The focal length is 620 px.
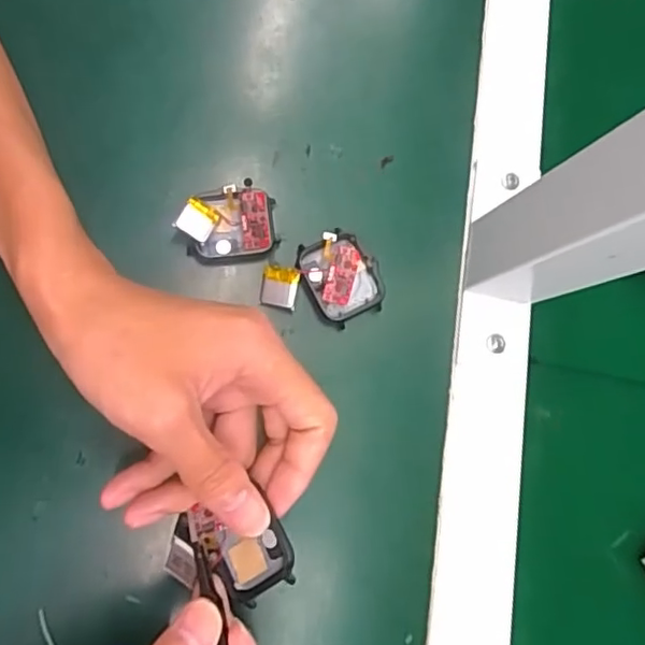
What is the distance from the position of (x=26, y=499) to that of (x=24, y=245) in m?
0.130

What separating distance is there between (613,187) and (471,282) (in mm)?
113

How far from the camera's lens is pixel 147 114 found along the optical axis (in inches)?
13.19

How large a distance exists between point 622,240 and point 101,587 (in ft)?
0.903

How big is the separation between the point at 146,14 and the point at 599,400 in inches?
13.46

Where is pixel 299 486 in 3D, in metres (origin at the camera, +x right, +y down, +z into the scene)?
(-0.011, 0.068, 0.272)

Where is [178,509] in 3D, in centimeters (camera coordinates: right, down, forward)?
(-6.3, 8.0, 27.3)

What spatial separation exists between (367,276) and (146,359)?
0.139 m

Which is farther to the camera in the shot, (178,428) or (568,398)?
(568,398)

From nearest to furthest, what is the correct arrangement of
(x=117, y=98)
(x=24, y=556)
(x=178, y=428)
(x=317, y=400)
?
(x=178, y=428)
(x=317, y=400)
(x=24, y=556)
(x=117, y=98)

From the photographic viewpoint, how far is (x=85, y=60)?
33.2 centimetres

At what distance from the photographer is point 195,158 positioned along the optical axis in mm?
333

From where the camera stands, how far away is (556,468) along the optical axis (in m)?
0.356

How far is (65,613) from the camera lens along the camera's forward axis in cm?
29.6

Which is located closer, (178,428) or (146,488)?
(178,428)

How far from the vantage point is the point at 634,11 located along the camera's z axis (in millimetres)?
406

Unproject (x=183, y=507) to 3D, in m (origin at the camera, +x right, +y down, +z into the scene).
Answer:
(-0.061, 0.079, 0.274)

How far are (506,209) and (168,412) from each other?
19.3 centimetres

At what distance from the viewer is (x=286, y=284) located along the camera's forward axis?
1.048 feet

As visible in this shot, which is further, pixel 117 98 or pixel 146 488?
pixel 117 98

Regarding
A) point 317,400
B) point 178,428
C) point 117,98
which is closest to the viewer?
point 178,428

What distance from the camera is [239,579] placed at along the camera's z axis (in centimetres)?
27.6

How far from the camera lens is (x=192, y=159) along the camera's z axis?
1.092 feet
